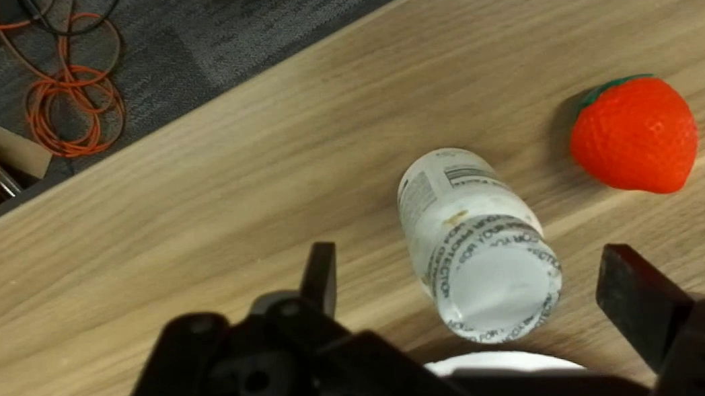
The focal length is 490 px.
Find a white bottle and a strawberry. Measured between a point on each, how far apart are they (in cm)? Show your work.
White bottle: pixel (486, 264), depth: about 14.6 cm
Strawberry: pixel (635, 138), depth: about 18.1 cm
Gap in the image plane: about 7.5 cm
Depth gap = 18.1 - 14.6 = 3.5 cm
Distance = sqrt(gap in the image plane^2 + depth gap^2) = sqrt(7.5^2 + 3.5^2) = 8.3 cm
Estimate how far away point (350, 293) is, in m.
0.244
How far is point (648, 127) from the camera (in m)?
0.179
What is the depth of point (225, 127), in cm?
21.2
